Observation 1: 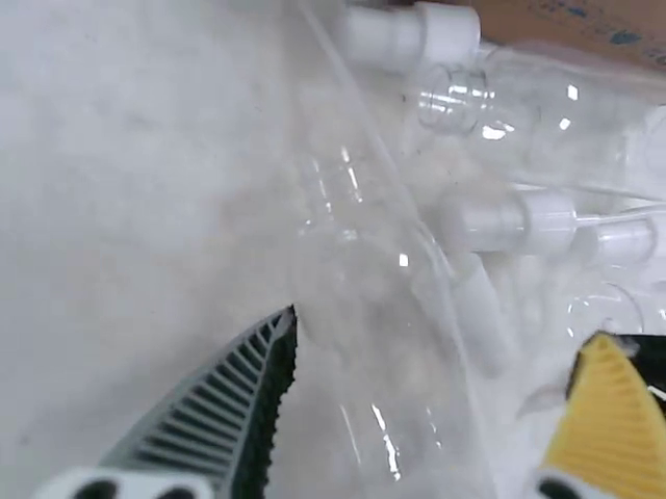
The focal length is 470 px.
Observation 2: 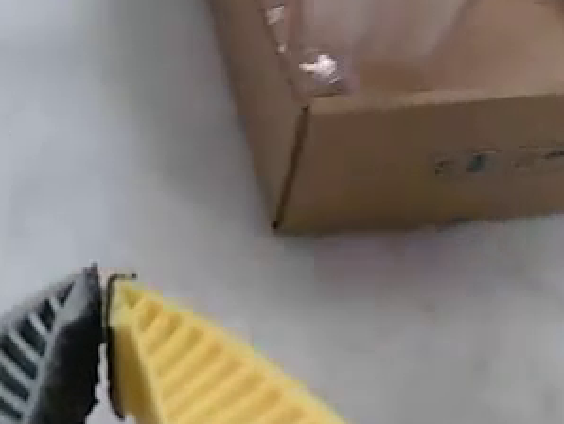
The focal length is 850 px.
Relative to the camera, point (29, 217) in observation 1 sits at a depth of 4.9 inches.
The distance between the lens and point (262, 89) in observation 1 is 5.7 inches.
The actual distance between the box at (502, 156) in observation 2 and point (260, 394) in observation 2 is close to 7.2 inches.
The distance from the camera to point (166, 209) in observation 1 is 5.3 inches.
